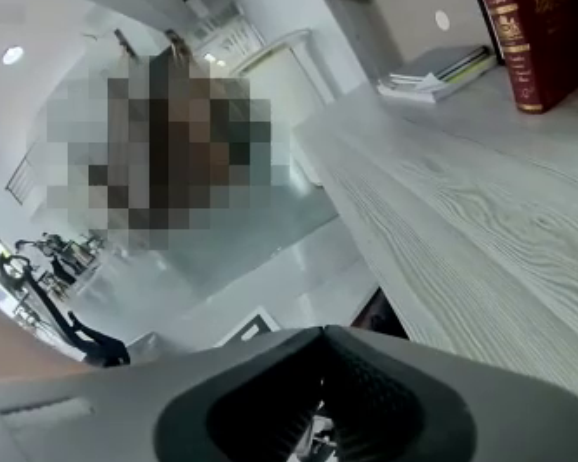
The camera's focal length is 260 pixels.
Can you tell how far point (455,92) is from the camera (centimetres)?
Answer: 39.6 cm
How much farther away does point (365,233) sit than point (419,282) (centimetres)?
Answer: 9.6 cm
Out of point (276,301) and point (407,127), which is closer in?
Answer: point (407,127)
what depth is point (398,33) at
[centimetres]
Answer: 65.7 cm
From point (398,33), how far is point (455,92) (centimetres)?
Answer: 45.8 cm
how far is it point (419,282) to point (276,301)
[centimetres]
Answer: 120.0 cm
